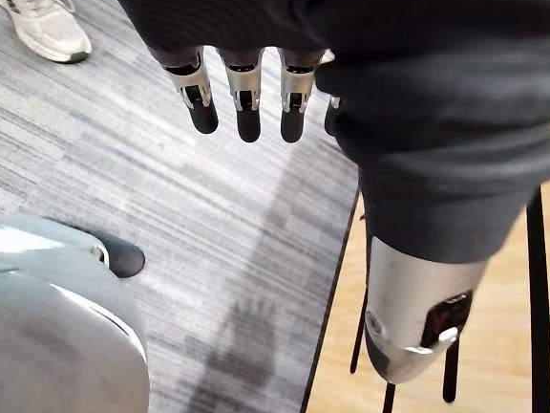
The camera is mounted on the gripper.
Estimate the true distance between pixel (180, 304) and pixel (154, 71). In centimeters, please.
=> 54.7cm.
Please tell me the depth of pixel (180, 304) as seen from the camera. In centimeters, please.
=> 56.0cm.
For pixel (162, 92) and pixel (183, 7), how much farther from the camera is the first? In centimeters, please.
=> 61.5cm.
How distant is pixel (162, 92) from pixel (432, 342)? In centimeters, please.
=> 75.0cm.
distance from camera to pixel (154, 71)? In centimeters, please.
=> 70.4cm.
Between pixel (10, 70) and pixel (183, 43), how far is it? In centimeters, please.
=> 75.4cm.
